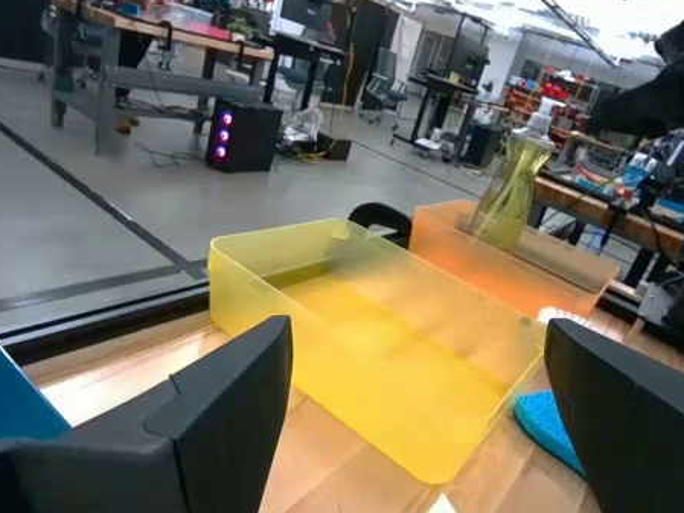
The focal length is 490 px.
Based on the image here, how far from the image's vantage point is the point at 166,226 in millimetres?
2503

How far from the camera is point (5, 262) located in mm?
1893

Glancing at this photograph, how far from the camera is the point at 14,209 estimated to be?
228.4 centimetres

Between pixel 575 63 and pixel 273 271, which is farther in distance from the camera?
pixel 575 63

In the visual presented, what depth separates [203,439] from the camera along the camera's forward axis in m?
0.065

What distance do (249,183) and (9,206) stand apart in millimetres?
1419

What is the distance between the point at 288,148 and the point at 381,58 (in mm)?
1391

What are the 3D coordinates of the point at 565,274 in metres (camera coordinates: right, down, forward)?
(0.335, 0.027, 0.711)

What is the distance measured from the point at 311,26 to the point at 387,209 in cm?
345.6

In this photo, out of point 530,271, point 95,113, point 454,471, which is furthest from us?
point 95,113

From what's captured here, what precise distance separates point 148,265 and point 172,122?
2.492m

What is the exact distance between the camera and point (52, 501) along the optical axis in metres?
0.040

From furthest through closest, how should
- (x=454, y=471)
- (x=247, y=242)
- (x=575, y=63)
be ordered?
1. (x=575, y=63)
2. (x=247, y=242)
3. (x=454, y=471)

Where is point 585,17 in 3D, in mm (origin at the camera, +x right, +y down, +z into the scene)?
(2143, -2106, 4147)

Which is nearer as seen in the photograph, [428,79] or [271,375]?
[271,375]

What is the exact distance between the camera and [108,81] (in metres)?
3.020

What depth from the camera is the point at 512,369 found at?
1.450 feet

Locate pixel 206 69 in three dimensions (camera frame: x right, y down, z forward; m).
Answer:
(-0.945, -1.320, 3.559)

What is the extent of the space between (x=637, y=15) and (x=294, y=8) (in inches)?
110.78

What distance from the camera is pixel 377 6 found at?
174.47 inches

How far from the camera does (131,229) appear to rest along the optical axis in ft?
7.805

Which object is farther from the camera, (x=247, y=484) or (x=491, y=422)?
(x=491, y=422)

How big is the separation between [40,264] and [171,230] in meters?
0.630
